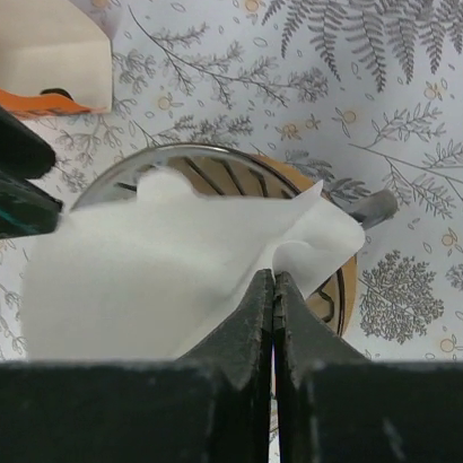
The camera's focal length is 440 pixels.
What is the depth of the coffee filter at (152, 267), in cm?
15.2
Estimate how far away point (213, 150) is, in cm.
15.3
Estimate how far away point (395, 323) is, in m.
0.306
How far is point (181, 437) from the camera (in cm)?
3.1
